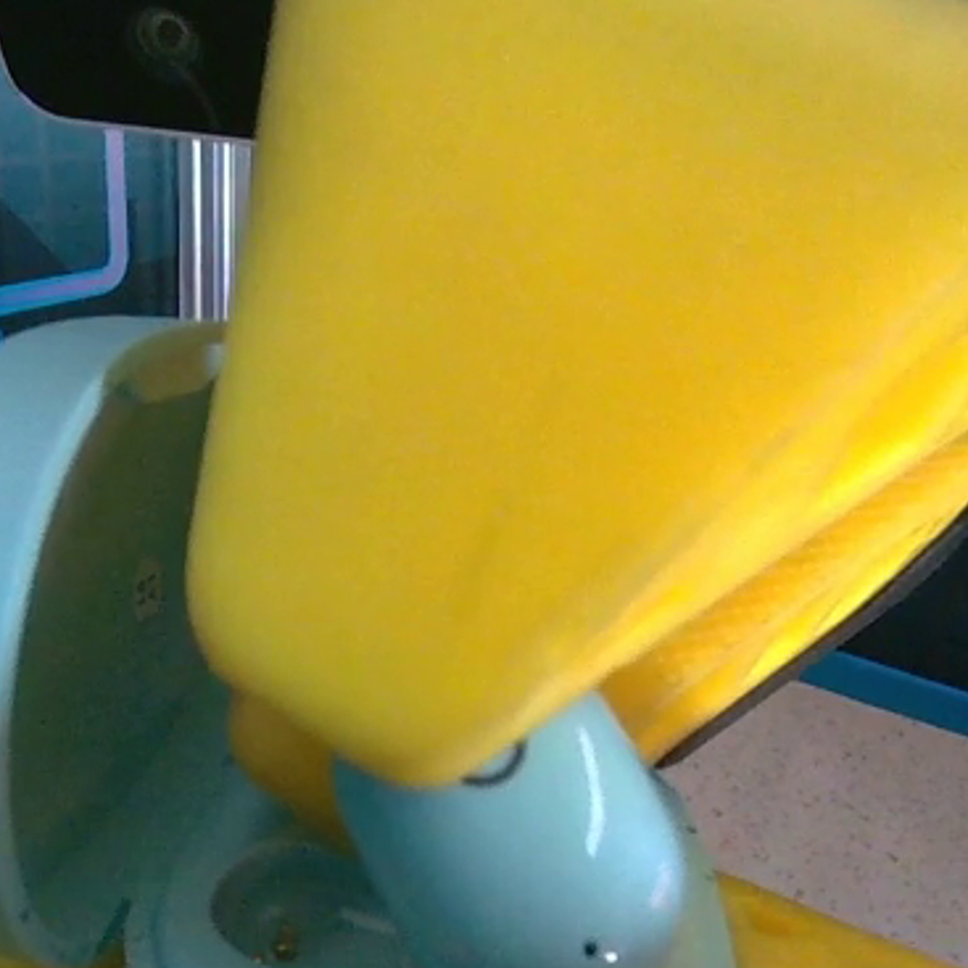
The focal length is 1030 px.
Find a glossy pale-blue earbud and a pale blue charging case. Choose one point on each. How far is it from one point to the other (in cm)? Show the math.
Glossy pale-blue earbud: at (528, 877), depth: about 4.5 cm
Pale blue charging case: at (59, 808), depth: about 6.1 cm
Offset in the image plane: about 2.6 cm
Depth offset = 6.1 - 4.5 = 1.6 cm
Distance = sqrt(offset in the image plane^2 + depth offset^2) = sqrt(2.6^2 + 1.6^2) = 3.1 cm
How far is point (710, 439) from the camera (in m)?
0.037
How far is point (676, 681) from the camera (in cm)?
6.9
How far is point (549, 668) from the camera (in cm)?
4.1
